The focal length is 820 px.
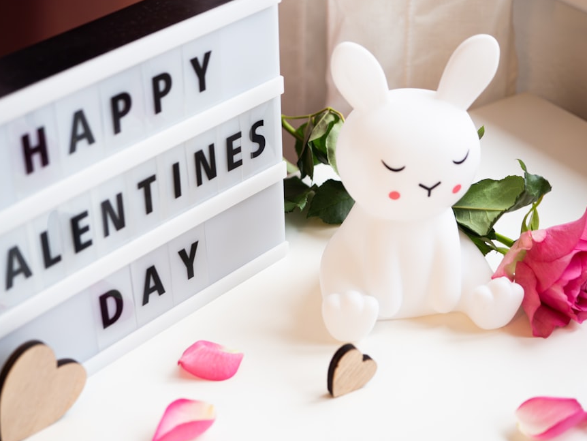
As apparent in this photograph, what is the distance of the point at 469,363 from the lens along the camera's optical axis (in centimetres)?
69

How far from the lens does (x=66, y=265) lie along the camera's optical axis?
2.05 ft

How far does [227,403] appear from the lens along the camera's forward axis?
653mm

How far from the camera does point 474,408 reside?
0.65m

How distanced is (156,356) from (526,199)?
37 cm

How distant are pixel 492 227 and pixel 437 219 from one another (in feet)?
0.38

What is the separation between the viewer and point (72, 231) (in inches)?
24.3

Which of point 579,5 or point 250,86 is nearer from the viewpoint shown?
point 250,86

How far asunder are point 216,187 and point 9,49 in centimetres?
37

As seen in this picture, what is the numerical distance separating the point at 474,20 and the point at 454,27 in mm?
27

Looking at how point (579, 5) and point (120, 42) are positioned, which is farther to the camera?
point (579, 5)

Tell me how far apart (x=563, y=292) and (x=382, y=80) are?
0.77 ft

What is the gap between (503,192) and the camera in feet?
2.52

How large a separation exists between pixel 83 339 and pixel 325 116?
334 millimetres

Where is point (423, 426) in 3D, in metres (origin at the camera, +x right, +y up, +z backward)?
(0.10, -0.16, -0.63)

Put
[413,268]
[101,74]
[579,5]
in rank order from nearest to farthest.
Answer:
[101,74], [413,268], [579,5]

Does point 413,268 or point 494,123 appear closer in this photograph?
point 413,268

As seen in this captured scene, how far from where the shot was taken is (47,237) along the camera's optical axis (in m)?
0.60

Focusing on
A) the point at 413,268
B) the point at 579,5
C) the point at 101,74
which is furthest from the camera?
the point at 579,5

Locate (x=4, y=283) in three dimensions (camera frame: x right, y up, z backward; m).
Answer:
(-0.21, -0.05, -0.58)

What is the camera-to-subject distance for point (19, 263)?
0.59 m

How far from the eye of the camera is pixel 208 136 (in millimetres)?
691

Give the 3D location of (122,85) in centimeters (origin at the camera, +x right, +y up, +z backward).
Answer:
(-13, 10, -61)
